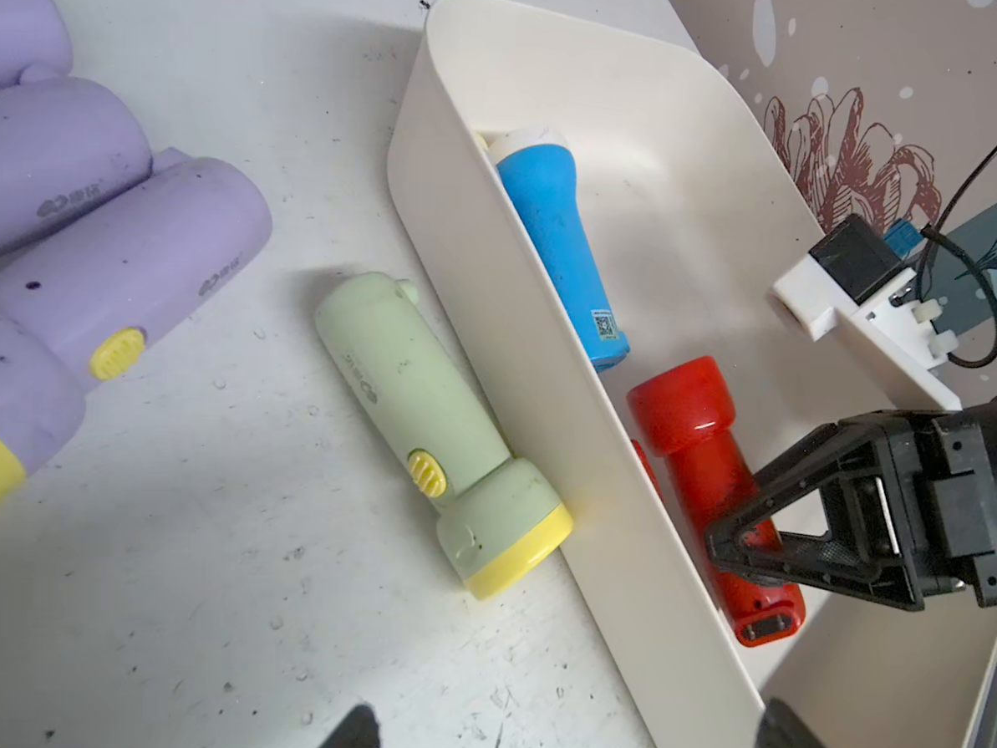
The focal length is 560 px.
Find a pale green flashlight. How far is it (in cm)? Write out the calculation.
Location: (426, 427)
Endpoints: (337, 286), (532, 568)
Size in the image = sqrt((532 - 337)^2 + (568 - 286)^2) = 343 px
True size: about 11.9 cm
Depth = focal length * true size / size in the image = 560 * 11.9 / 343 = 19.4 cm
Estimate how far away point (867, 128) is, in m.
0.568
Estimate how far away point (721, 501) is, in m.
0.256
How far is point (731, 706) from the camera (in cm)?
18.6
